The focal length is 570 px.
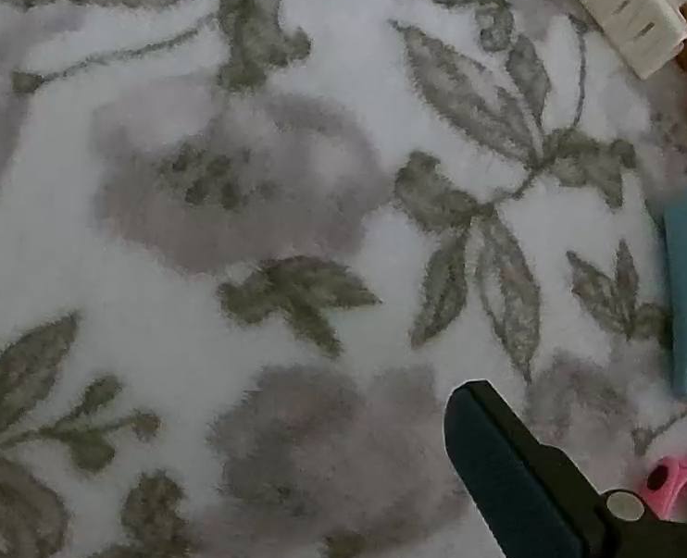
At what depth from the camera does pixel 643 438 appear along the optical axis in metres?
0.155

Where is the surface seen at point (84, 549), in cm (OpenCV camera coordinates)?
(-5.4, 6.3, 10.9)

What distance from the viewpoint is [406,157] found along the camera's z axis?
15.5 cm

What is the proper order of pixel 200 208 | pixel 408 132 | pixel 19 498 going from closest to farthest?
pixel 19 498
pixel 200 208
pixel 408 132

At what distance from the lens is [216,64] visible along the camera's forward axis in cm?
14.7

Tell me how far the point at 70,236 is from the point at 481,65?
0.135m

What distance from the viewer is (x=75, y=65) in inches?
5.36

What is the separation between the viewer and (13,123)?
127 mm

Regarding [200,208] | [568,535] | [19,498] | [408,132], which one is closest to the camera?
[568,535]

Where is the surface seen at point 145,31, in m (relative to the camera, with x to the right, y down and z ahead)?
(-0.054, -0.071, 0.145)

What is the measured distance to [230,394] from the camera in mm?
127

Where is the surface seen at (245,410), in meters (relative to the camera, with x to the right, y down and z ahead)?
(-0.021, 0.030, 0.127)

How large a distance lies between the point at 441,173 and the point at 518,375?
59mm

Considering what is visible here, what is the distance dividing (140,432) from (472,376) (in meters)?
0.082

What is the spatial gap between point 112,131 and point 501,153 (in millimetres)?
112

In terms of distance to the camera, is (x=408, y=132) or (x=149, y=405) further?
(x=408, y=132)

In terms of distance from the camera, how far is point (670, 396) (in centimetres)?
16.2

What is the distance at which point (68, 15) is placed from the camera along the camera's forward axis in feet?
0.458

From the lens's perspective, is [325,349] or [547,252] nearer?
[325,349]

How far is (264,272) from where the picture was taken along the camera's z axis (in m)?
0.136

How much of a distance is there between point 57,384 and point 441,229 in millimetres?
104

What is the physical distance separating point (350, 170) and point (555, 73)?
3.60 inches
